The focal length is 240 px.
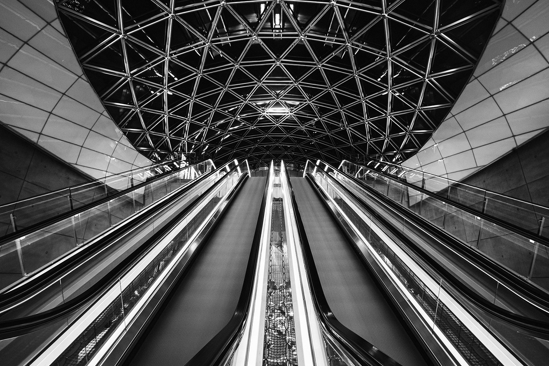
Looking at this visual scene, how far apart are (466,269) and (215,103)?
27582 millimetres

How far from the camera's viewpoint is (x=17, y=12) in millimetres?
12600

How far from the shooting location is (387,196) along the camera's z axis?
13168mm

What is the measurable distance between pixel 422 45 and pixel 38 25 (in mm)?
24459

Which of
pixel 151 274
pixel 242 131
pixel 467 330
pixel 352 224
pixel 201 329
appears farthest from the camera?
pixel 242 131

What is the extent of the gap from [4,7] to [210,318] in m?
18.2

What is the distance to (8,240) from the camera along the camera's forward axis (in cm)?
613

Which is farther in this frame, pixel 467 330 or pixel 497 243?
pixel 497 243

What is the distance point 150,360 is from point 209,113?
2919 centimetres

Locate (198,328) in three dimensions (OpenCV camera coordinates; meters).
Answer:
(-1.41, 2.69, 4.58)

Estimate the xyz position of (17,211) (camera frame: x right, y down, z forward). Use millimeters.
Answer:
(-8398, 922, 8107)

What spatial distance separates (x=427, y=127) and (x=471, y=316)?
957 inches

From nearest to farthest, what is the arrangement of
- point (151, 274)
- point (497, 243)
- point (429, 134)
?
point (151, 274) → point (497, 243) → point (429, 134)

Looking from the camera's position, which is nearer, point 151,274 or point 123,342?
point 123,342

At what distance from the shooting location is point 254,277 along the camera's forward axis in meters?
4.83

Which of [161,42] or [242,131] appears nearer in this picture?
[161,42]

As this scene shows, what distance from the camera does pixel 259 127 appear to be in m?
37.3

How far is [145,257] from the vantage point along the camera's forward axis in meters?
5.56

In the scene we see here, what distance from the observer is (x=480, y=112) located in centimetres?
1740

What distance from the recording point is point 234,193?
14394mm

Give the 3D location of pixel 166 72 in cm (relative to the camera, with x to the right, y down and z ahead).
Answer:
(-925, -947, 2094)

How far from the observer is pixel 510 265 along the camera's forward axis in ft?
19.4

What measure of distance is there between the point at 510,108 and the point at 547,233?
12573 mm
